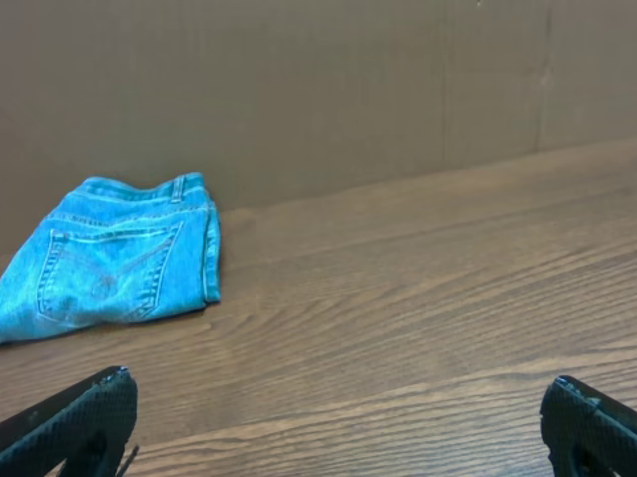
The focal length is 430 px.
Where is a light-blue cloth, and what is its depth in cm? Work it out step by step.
Location: (116, 260)
Opposite edges: (8, 267), (219, 232)
Size in the image = √((219 − 8)² + (267 − 232)²) = 214 px
Real size ≈ 21.6 cm
Depth = focal length × real size ÷ size in the image = 430 × 21.6 ÷ 214 = 43.4 cm
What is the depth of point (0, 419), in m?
0.332
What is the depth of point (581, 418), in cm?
8.1
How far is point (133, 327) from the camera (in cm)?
41.1
